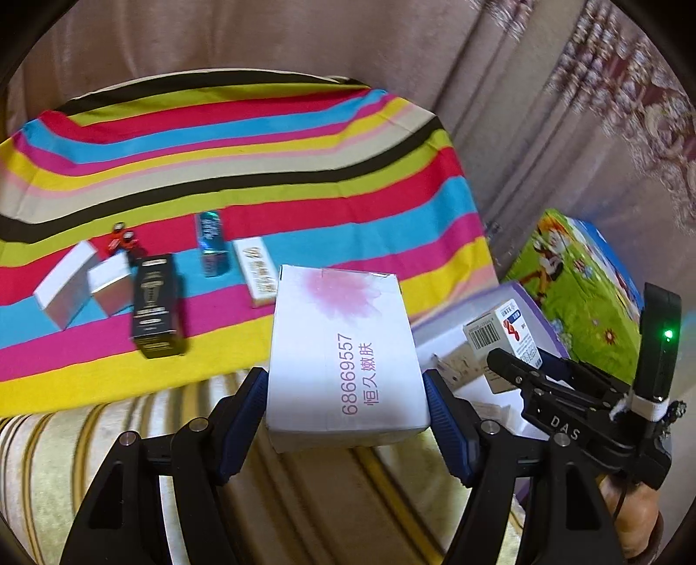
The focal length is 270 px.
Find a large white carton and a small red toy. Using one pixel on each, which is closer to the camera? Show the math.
Large white carton: at (343, 348), depth ≈ 11.0 cm
Small red toy: at (122, 239), depth ≈ 19.9 cm
Depths: 11.0 < 19.9
Closer: large white carton
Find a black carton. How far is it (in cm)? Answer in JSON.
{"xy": [155, 304], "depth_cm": 17.2}
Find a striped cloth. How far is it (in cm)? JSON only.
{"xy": [261, 143], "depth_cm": 45.1}
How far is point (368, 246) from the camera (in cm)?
33.9
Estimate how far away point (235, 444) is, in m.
0.071
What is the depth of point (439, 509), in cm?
10.3
